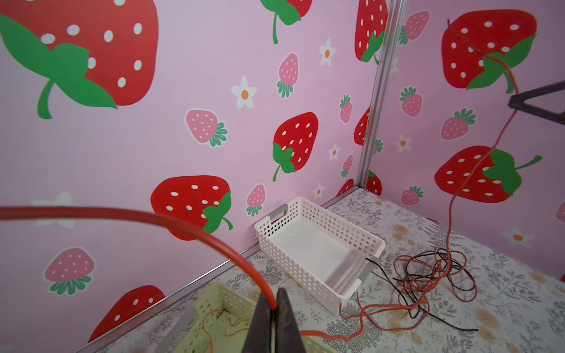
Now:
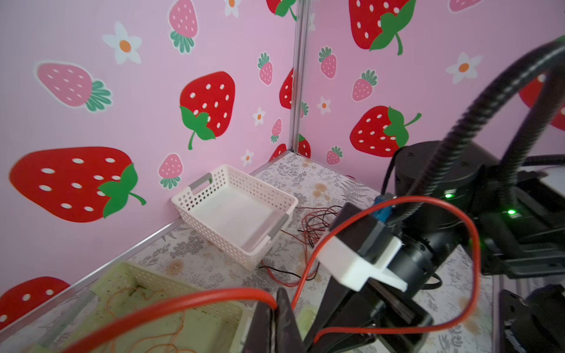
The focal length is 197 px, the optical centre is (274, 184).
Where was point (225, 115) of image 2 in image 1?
[306, 150]
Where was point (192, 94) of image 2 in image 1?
[284, 132]
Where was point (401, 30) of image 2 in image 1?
[512, 69]
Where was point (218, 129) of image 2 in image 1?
[299, 163]
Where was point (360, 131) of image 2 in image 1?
[449, 172]
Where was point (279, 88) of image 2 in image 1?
[355, 126]
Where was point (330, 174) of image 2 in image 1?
[409, 215]
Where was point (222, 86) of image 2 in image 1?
[307, 125]
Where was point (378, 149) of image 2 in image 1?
[475, 193]
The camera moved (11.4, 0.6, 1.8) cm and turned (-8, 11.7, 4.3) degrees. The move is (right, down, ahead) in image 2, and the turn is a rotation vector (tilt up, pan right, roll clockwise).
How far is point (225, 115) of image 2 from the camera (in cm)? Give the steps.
In image 1: (306, 150)
Lens distortion: small
With the camera's turn undone = (306, 150) rotated by (8, -11.7, -4.3) degrees = (262, 120)
Parallax in x = 262 - 225 = 37 px
Pixels from centre = 262 - 274 = -12 px
Depth = (focal length · move right - pixels from centre · move ahead) / parallax = (197 · 11.4 - (-12) · 1.8) / 37 = (2245.8 - (-21.6)) / 37 = 2267.4 / 37 = 61.3 cm
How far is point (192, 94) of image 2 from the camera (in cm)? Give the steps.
In image 1: (284, 132)
Lens distortion: small
With the camera's turn undone = (284, 132) rotated by (8, -11.7, -4.3) degrees = (238, 101)
Parallax in x = 238 - 192 = 46 px
Pixels from centre = 238 - 274 = -36 px
Depth = (focal length · move right - pixels from centre · move ahead) / parallax = (197 · 11.4 - (-36) · 1.8) / 46 = (2245.8 - (-64.8)) / 46 = 2310.6 / 46 = 50.2 cm
